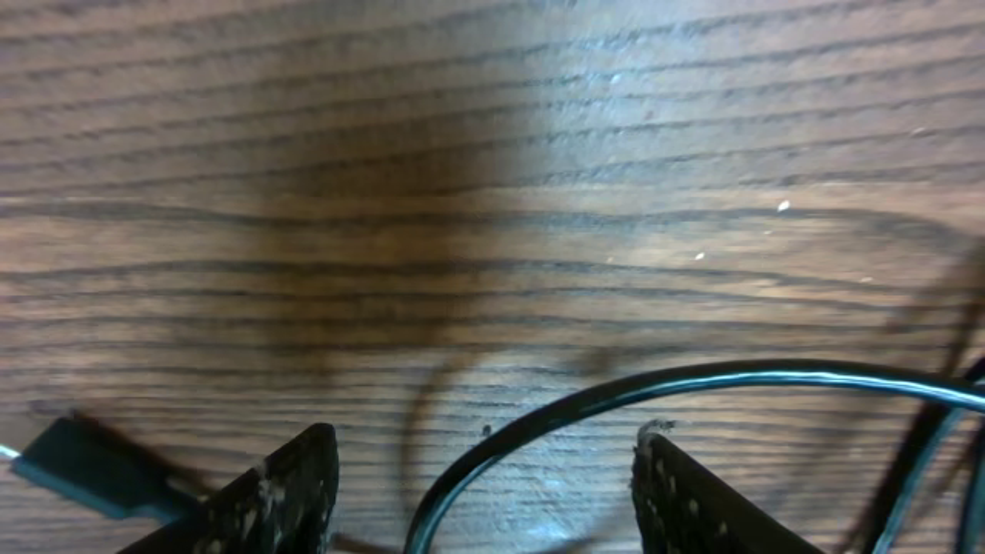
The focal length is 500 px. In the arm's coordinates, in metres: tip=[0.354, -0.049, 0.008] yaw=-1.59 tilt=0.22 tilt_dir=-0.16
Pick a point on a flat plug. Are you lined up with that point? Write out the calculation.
Flat plug: at (85, 465)
Where the gripper would land: (487, 411)
Gap right in the picture ~ -0.084 m
Gap up in the picture ~ -0.009 m
Picture right, in the arm's axes = (cos(yaw), sin(yaw)) = (cos(-1.59), sin(-1.59)) = (-0.019, -1.000)
Picture up, in the arm's axes = (-sin(yaw), cos(yaw)) = (1.000, -0.019)
Move = gap right * picture right + gap up * picture up = -0.084 * (-0.019, -1.000) + (-0.009) * (1.000, -0.019) = (-0.007, 0.084) m
Target = tip + move = (0.354, -0.049) + (-0.007, 0.084) = (0.347, 0.035) m
Distance to move = sqrt((-0.007)**2 + 0.084**2) = 0.084 m
Lined up (within 0.02 m)? 0.084 >= 0.02, so no
